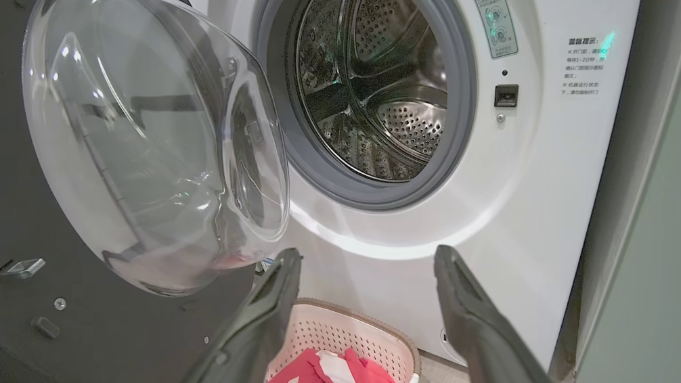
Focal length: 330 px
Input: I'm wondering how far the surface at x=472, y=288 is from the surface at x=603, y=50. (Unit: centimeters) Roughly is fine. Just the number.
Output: 30
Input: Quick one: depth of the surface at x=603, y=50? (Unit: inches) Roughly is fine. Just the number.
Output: 10
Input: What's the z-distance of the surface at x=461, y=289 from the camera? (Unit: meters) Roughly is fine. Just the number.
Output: 0.08
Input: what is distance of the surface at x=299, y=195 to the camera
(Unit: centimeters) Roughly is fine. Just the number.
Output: 60
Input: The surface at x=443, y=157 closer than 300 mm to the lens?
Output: nope
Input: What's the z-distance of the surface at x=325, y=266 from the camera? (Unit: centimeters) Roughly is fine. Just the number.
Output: 64
